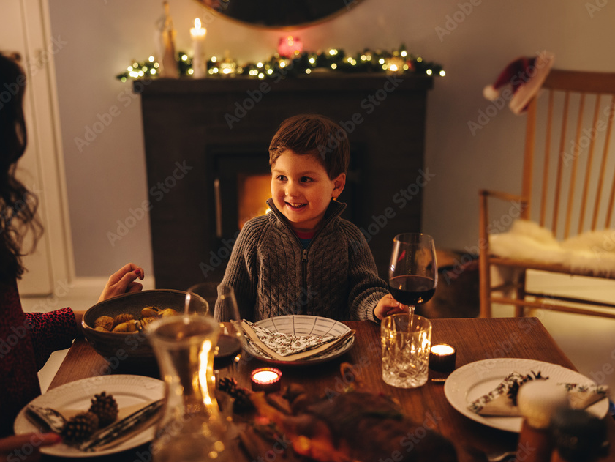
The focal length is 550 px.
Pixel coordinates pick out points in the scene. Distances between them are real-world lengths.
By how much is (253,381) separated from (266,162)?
2.01 metres

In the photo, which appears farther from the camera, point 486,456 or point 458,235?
point 458,235

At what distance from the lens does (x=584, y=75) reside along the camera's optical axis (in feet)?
8.10

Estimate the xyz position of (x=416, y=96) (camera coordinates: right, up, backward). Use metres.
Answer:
(0.55, 0.67, -2.74)

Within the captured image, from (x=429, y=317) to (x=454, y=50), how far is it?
144 cm

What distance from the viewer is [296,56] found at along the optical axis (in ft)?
8.93

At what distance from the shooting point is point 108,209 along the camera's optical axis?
10.2ft

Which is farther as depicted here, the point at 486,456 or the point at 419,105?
the point at 419,105

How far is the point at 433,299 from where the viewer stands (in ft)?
8.74

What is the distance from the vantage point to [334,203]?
4.66 ft

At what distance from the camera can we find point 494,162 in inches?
121

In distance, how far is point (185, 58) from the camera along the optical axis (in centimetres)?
278

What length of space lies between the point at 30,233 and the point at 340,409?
276cm

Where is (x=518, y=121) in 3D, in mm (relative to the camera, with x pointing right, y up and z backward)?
(1164, 604, -3009)

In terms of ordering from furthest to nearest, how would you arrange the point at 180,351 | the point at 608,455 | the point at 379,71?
the point at 379,71
the point at 608,455
the point at 180,351

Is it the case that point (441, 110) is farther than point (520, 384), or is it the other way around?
point (441, 110)

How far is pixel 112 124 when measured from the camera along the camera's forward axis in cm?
298

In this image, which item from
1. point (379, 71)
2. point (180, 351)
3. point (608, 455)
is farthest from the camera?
point (379, 71)

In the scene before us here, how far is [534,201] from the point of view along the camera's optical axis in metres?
3.16

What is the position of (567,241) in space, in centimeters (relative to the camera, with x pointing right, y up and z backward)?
(115, -5, -242)

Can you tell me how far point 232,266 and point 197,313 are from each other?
581mm

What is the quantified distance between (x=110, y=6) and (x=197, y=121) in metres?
0.78

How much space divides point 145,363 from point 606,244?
208 centimetres
